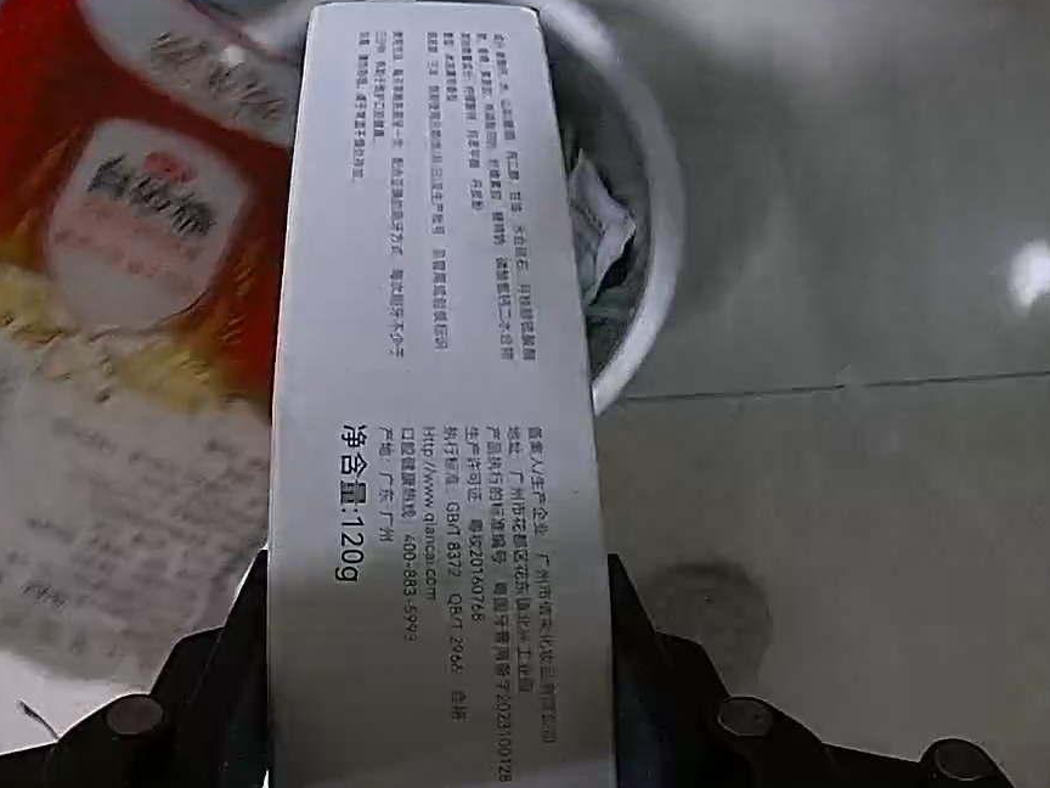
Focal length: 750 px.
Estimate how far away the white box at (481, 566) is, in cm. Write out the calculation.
Real span ≈ 4.5 cm
Opposite edges: (268, 570), (606, 564)
Span in the image = √((606 − 268)² + (570 − 564)²) = 338 px
Distance = focal length × real span ÷ span in the image = 750 × 4.5 ÷ 338 = 10.0 cm
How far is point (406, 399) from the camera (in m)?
0.101
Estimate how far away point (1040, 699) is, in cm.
51.9
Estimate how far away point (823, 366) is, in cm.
53.4
